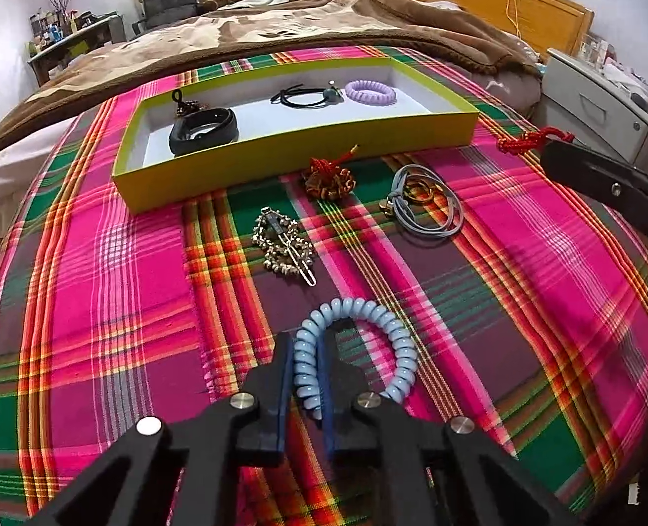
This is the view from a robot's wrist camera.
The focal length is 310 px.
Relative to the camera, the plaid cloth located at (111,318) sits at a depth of 12.9 cm.
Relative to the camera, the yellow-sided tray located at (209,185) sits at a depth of 17.9 cm.
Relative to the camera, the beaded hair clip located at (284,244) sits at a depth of 15.7 cm.
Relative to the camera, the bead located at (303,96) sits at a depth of 27.3 cm.
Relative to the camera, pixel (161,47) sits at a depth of 72.7 cm.
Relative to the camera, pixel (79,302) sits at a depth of 13.2 cm.
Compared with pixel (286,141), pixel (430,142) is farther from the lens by 4.1 cm.
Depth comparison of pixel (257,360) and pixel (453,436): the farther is pixel (257,360).
